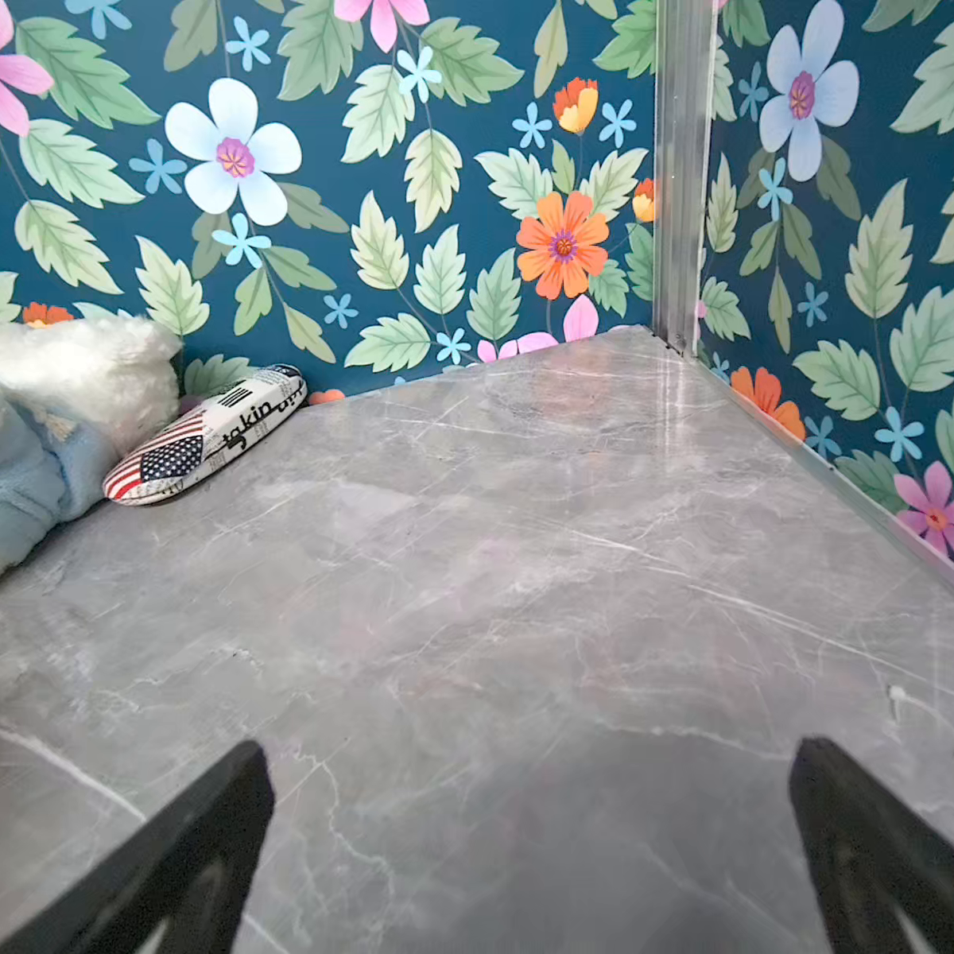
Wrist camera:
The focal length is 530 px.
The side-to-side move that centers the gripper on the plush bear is 27.7 cm left.
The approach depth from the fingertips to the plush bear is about 20.5 cm.
